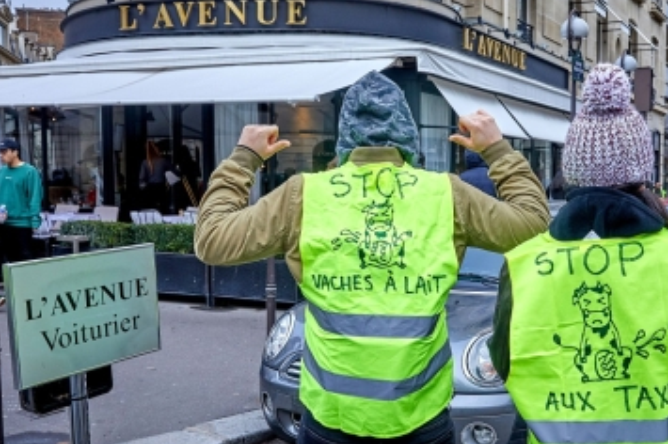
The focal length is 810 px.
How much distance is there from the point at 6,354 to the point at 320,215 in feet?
21.1

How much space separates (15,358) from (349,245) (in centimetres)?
116

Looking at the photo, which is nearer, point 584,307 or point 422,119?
point 584,307

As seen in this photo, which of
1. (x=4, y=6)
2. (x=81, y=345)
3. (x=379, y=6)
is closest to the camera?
(x=81, y=345)

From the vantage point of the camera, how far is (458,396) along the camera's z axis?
4307 mm

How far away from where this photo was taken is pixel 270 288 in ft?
23.4

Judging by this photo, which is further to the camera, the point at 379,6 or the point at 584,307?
the point at 379,6

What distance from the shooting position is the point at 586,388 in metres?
2.05

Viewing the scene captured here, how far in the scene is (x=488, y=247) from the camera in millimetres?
2539

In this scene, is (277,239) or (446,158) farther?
(446,158)

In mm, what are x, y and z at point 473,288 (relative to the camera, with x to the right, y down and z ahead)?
(945, 453, 5427)

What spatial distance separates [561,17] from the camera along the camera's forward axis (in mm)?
21519

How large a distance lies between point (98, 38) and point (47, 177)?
3200mm

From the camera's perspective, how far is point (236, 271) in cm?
995

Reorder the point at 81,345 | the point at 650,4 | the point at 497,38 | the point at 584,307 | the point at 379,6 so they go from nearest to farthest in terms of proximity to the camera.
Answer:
the point at 584,307
the point at 81,345
the point at 379,6
the point at 497,38
the point at 650,4

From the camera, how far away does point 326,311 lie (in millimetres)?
2394

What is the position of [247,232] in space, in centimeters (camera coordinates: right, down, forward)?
(-26, 3, 246)

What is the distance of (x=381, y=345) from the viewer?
232 centimetres

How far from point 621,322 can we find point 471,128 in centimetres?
83

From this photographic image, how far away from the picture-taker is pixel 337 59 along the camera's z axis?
12.6 metres

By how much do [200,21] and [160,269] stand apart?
17.8 feet

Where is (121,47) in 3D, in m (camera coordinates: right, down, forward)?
(-3.76, -3.09, 14.85)

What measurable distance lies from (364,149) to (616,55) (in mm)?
27357
